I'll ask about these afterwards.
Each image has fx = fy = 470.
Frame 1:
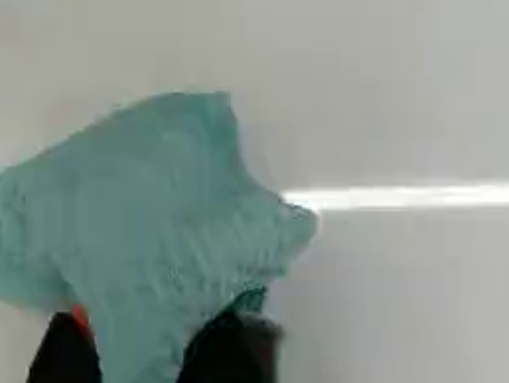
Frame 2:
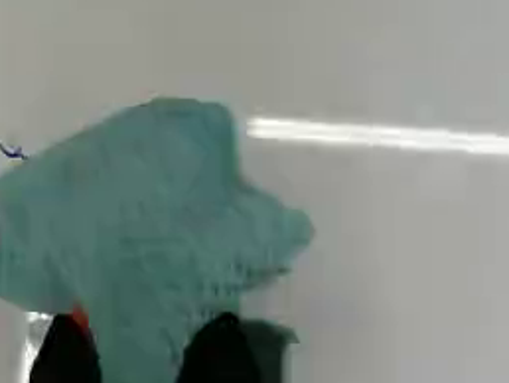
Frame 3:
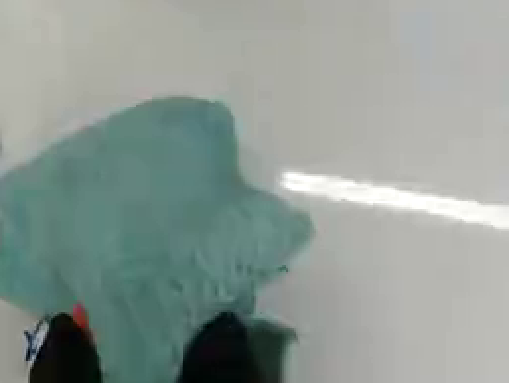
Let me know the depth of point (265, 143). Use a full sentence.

Point (265, 143) has a depth from the camera of 265 mm.

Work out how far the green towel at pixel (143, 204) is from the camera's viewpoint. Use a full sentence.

Relative to the camera, the green towel at pixel (143, 204) sits at a depth of 140 mm.

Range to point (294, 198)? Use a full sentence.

The depth at point (294, 198) is 261 mm.

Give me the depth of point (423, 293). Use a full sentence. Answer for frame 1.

Point (423, 293) lies at roughly 237 mm from the camera.

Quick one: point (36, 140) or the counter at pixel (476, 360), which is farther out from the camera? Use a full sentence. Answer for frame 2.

As for the counter at pixel (476, 360) and point (36, 140), the farther away is the counter at pixel (476, 360).

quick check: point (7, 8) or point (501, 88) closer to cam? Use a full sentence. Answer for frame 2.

Of point (7, 8) and point (501, 88), the shallower in depth is point (7, 8).

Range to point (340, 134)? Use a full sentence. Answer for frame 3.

The depth at point (340, 134) is 280 mm.

